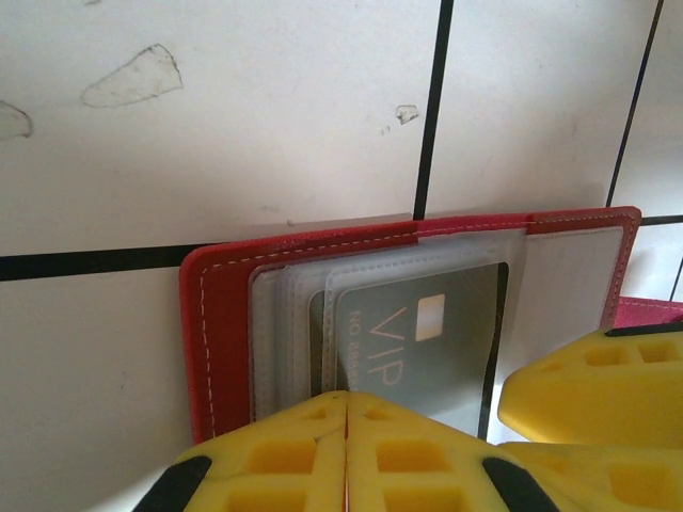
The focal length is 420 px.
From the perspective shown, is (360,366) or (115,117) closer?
(115,117)

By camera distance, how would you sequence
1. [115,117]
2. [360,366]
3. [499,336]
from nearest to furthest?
[115,117] → [360,366] → [499,336]

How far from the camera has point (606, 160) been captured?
0.499 ft

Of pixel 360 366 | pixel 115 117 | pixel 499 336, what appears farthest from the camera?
pixel 499 336

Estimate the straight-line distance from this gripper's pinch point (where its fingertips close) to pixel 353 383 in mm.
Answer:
7

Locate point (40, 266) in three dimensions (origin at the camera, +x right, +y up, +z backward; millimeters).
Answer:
(-47, -1, -66)

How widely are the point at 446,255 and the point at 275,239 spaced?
4.3cm

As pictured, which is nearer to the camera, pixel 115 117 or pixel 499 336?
pixel 115 117

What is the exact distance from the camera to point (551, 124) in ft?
0.420

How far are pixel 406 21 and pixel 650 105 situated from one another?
0.124 m

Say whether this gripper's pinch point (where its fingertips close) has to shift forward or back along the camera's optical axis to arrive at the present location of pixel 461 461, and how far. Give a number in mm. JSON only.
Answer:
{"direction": "back", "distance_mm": 32}

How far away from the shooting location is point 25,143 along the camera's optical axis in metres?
0.061

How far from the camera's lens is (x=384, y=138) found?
0.095 m

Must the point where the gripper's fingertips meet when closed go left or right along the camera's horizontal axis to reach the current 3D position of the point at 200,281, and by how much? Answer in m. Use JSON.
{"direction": "left", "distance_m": 0.027}

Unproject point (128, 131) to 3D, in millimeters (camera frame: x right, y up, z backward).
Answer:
(-34, 20, -67)

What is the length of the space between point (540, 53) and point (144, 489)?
0.477 feet

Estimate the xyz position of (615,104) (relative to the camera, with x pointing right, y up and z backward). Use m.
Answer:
(0.096, 0.054, -0.145)

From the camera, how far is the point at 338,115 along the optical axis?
0.088 m

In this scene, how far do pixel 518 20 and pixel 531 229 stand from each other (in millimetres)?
57

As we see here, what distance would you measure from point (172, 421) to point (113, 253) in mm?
37

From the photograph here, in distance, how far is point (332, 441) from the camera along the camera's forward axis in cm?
6.8

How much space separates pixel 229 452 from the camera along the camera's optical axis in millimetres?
65

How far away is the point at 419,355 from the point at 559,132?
85mm

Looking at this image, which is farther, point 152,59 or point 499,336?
point 499,336

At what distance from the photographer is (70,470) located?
0.077m

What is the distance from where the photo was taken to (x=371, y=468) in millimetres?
61

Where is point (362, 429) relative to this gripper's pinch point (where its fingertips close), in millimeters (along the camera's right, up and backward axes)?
(2, 5, 22)
